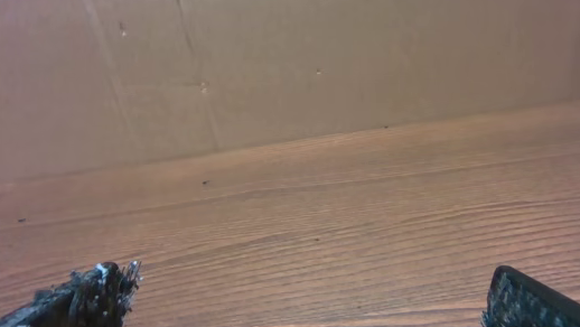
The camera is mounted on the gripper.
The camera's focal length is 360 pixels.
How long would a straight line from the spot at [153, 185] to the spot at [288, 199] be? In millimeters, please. 236
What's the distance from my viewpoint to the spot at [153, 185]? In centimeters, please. 58.3
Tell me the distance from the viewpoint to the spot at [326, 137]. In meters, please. 0.627
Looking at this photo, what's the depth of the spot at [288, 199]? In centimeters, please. 47.4
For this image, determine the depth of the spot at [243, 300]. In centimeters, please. 33.9
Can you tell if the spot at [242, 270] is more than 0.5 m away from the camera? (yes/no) no
